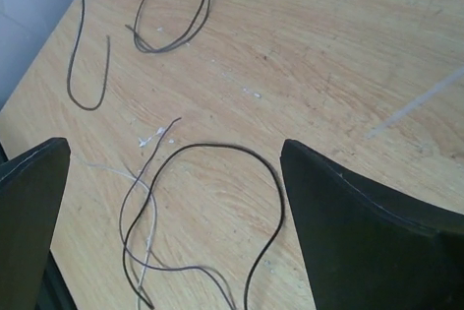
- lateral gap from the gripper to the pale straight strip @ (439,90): Right 19.3 centimetres.
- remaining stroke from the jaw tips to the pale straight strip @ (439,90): 10.6 centimetres.
